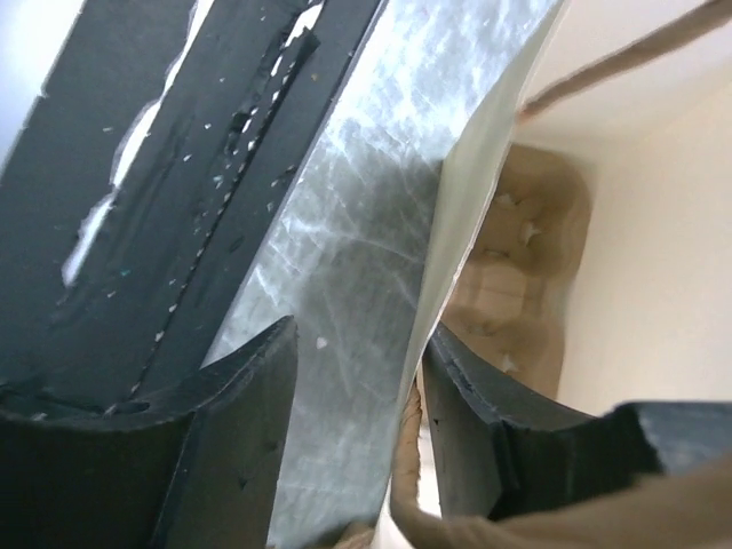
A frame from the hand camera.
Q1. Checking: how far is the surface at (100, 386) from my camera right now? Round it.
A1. About 29 cm.

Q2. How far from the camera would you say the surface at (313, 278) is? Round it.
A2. It's 34 cm away.

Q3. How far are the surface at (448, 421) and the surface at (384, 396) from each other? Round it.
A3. I get 30 cm.

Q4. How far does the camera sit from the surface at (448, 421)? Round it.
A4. It's roughly 9 cm from the lens.

